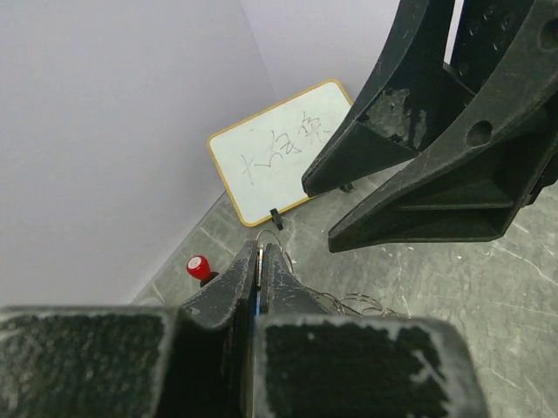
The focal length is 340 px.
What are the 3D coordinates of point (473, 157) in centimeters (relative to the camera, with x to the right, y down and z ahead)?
(6.7, -1.9, 11.6)

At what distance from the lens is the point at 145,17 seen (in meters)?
0.58

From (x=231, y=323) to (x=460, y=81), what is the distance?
154 millimetres

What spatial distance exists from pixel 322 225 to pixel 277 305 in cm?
54.1

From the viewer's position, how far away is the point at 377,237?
148 mm

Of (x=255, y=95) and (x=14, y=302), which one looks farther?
(x=255, y=95)

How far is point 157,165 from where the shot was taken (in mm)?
662

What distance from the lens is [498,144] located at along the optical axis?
119 mm

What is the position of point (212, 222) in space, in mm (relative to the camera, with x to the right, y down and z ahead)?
(-141, 24, 733)

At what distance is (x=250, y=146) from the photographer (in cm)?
68.2

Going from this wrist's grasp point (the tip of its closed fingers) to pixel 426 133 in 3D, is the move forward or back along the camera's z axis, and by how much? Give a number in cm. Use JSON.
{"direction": "forward", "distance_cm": 3.7}

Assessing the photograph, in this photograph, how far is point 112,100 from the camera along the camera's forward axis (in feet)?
1.87

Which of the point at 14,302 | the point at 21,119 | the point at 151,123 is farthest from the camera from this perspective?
the point at 151,123

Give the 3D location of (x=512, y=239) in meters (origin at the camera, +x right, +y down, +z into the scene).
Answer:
(0.329, 0.039, 0.474)

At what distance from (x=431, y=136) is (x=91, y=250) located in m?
0.59

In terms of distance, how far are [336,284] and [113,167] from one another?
428mm

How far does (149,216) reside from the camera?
67.1cm

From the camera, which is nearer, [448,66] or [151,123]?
[448,66]

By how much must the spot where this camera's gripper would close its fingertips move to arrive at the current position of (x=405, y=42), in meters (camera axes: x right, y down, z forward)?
(0.056, -0.094, 0.002)

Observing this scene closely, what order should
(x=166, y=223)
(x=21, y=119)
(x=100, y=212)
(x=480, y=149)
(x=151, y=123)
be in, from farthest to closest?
(x=166, y=223), (x=151, y=123), (x=100, y=212), (x=21, y=119), (x=480, y=149)

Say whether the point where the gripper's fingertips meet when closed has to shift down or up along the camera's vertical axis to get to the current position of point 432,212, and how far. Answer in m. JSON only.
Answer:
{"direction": "up", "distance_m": 0.018}

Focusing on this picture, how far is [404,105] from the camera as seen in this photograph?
171 mm

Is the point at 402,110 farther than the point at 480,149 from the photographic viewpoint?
Yes

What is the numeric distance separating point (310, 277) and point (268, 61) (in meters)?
0.54

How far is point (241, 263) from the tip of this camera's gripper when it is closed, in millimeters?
36

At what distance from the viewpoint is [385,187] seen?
139mm

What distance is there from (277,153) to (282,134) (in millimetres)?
42
